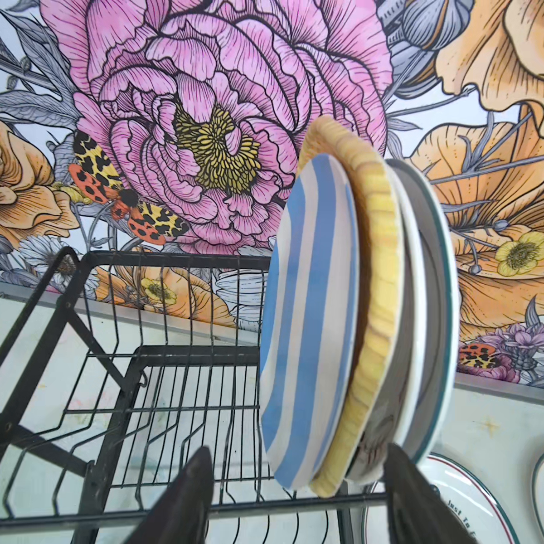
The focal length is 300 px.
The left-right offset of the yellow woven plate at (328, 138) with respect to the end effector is 1.9cm to the right.
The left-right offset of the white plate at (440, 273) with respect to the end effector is 6.2cm to the right.
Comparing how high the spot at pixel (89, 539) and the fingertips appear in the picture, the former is lower.
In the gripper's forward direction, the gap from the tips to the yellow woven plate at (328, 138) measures 12.3cm.
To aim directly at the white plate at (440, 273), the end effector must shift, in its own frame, up.
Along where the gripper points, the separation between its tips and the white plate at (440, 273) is 5.5cm.
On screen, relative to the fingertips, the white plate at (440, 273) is higher.
